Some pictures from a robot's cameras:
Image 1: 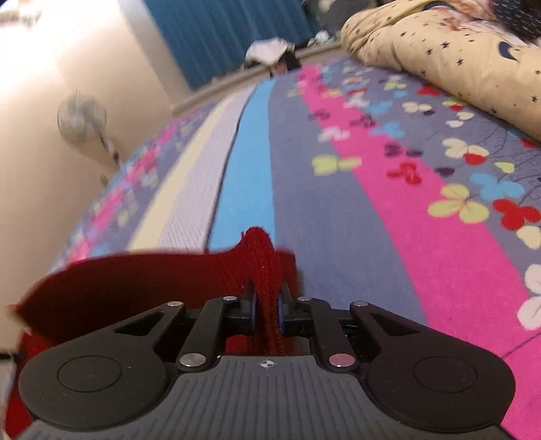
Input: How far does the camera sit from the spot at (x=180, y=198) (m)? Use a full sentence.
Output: The z-distance from the camera to the spot at (x=180, y=198) is 0.50 meters.
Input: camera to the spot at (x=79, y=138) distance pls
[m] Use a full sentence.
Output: The spot at (x=79, y=138) lies at roughly 1.49 meters from the camera.
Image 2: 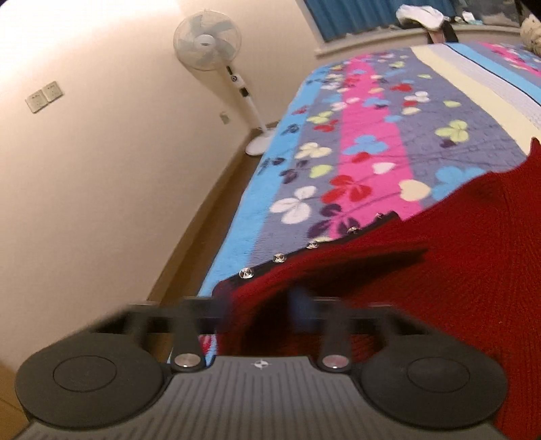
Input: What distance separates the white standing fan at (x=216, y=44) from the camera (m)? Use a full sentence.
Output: From the look of it, the white standing fan at (x=216, y=44) is 1.26 meters from the camera.
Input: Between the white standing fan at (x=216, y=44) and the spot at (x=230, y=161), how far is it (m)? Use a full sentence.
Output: Going straight from the spot at (x=230, y=161) to the white standing fan at (x=216, y=44) covers 0.85 meters.
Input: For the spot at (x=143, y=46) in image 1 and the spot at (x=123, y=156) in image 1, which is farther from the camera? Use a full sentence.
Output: Comparing how far the spot at (x=143, y=46) in image 1 and the spot at (x=123, y=156) in image 1 are from the camera, the farther is the spot at (x=123, y=156) in image 1.
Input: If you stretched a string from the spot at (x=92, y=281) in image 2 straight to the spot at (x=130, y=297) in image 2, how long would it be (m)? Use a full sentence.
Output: distance from the spot at (x=92, y=281) in image 2 to the spot at (x=130, y=297) in image 2 is roughly 0.21 meters
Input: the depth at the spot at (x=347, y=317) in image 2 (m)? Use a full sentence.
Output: The estimated depth of the spot at (x=347, y=317) in image 2 from the camera is 0.09 meters.
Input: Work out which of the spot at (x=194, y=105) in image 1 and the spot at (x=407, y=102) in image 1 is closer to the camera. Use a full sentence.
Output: Of the spot at (x=194, y=105) in image 1 and the spot at (x=407, y=102) in image 1, the camera is closer to the spot at (x=407, y=102) in image 1.
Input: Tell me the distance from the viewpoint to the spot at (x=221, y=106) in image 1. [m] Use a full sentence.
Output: The camera's distance to the spot at (x=221, y=106) in image 1 comes out to 1.11 meters.
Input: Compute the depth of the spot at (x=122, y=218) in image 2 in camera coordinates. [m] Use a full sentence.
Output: The depth at the spot at (x=122, y=218) in image 2 is 1.04 meters.
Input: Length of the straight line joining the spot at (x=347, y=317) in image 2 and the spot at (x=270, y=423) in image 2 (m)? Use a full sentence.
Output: Between the spot at (x=347, y=317) in image 2 and the spot at (x=270, y=423) in image 2, the distance is 0.06 meters.
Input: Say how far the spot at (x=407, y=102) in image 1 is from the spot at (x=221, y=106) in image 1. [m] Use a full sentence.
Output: The distance separating the spot at (x=407, y=102) in image 1 and the spot at (x=221, y=106) in image 1 is roughly 0.89 meters.
